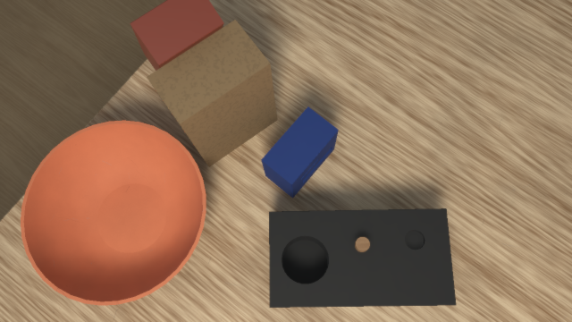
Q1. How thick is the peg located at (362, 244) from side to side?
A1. about 1.2 cm

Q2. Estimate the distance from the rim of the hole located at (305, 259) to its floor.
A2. about 3.0 cm

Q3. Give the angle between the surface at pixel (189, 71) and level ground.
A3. about 0°

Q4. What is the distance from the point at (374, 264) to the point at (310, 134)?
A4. about 12.3 cm

